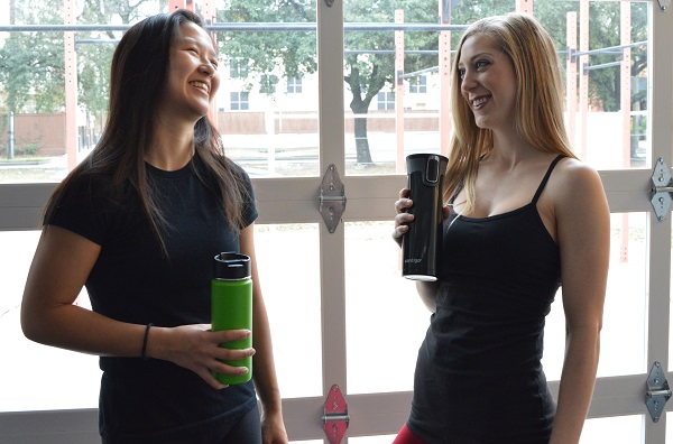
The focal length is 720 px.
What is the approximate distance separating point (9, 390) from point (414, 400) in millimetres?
1113

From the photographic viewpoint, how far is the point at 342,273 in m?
1.92

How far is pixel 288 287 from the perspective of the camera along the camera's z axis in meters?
2.01

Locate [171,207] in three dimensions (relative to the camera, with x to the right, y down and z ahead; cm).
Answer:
(-31, -3, 132)

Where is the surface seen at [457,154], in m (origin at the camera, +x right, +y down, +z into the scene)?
(0.27, -0.15, 1.62)

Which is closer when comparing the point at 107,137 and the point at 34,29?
the point at 107,137

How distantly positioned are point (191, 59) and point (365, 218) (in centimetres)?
73

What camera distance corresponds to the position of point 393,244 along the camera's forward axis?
202cm

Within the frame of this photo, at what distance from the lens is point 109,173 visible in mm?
1296

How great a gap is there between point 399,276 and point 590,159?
67cm

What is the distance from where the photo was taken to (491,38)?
1.44 metres

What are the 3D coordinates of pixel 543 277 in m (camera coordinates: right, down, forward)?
(0.38, 0.10, 1.33)

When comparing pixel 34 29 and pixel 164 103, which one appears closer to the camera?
pixel 164 103

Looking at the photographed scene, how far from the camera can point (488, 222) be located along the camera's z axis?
138 cm

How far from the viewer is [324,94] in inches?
74.4

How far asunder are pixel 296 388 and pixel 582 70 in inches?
48.9

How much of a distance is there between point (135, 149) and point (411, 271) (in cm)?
57

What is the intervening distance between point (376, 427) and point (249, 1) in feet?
3.99

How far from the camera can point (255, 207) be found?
59.6 inches

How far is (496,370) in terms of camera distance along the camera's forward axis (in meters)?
1.33

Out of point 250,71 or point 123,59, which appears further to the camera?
point 250,71
